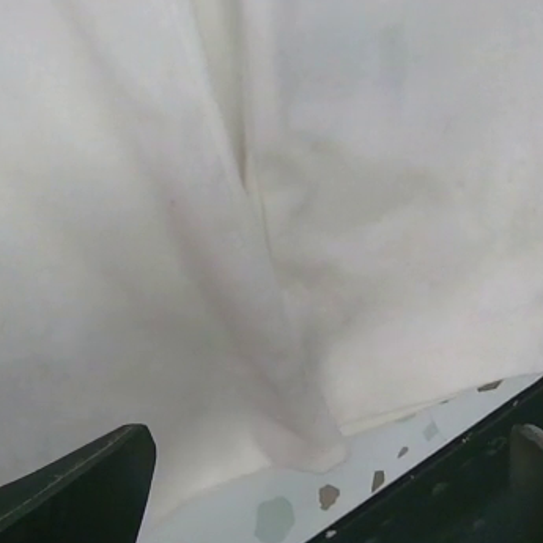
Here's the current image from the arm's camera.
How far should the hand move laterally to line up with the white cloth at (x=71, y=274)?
It comes to 7.6 centimeters left.
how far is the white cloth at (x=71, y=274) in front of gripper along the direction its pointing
The white cloth at (x=71, y=274): 5.1 centimeters.
